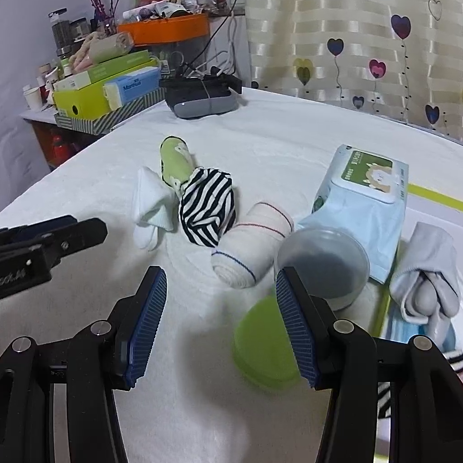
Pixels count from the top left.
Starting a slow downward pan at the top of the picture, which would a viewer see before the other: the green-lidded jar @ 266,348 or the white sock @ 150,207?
The white sock.

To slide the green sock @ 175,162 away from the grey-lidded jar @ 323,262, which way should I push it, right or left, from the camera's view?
Left.

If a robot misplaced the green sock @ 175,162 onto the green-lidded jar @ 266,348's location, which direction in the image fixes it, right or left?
Left.

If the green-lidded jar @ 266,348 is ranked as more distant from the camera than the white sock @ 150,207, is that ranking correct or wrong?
Wrong.

